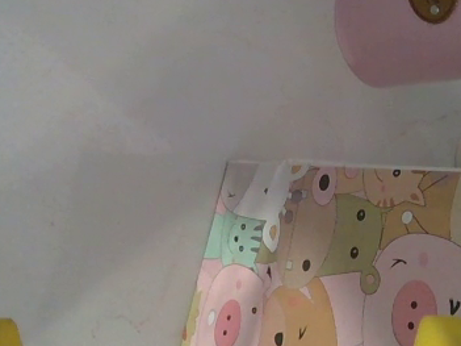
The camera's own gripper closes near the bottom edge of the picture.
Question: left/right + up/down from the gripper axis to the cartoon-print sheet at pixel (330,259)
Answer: Right: 5.5 centimeters and down: 8.2 centimeters.

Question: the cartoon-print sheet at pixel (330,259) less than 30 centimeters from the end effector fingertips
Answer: Yep.

